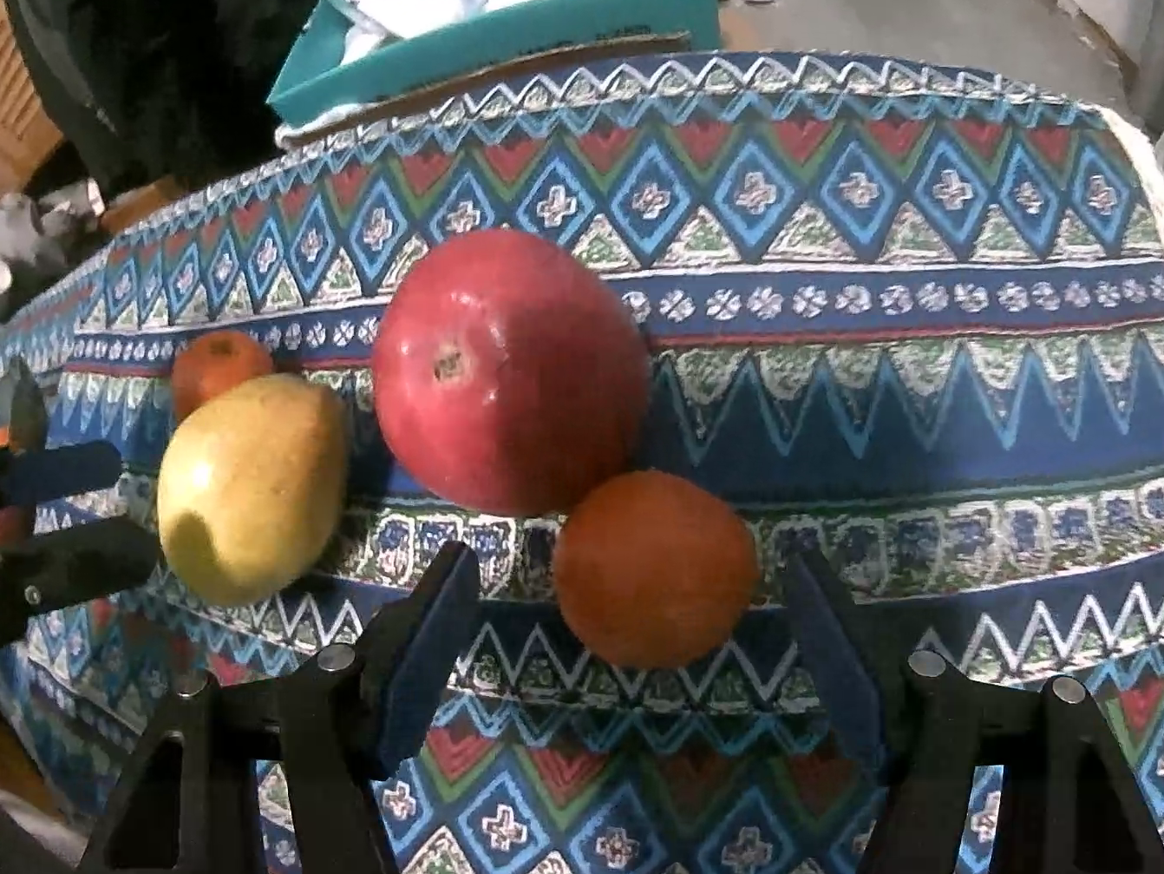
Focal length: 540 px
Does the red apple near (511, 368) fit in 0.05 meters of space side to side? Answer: nope
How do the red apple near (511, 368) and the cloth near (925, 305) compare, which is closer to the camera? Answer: the red apple
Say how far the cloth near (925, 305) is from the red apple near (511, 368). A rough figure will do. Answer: 0.13 meters
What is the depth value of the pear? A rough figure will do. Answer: 0.12 meters
